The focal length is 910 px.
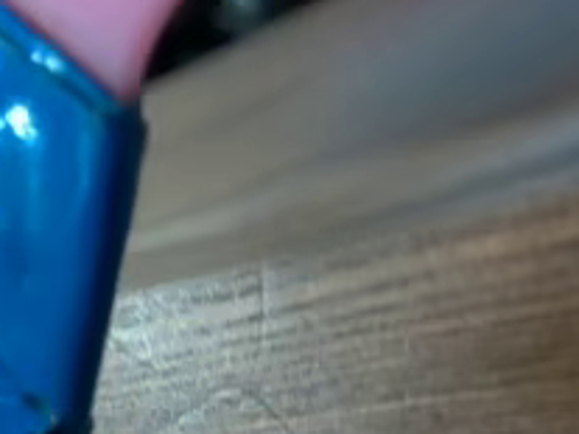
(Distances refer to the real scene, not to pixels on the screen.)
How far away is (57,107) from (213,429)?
3.49 inches

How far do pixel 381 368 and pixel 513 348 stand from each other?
1.7cm

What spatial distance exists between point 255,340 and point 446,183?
1.38 inches

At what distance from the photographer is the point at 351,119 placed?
0.422 feet

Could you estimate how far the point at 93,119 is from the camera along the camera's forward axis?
0.062m

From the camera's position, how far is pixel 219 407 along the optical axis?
0.460ft

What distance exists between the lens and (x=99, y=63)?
0.200ft

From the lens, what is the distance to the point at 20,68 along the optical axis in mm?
61

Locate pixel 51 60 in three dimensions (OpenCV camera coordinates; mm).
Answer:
(-16, -11, 61)

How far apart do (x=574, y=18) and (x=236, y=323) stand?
0.059 metres

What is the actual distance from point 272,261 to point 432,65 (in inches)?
1.33

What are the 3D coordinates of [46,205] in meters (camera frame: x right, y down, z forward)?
(-0.017, -0.001, 0.064)

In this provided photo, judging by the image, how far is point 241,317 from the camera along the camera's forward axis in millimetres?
138

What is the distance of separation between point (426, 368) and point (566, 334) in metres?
0.017

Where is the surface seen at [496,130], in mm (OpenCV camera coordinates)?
(24, -10, 121)

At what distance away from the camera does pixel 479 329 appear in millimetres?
123

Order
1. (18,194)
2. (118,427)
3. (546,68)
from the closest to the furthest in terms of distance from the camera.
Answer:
(18,194) → (546,68) → (118,427)

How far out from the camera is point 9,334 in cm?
6.7

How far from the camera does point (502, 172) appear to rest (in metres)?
0.121

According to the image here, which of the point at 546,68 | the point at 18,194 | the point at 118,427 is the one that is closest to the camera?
the point at 18,194

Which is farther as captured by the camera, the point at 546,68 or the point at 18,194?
the point at 546,68
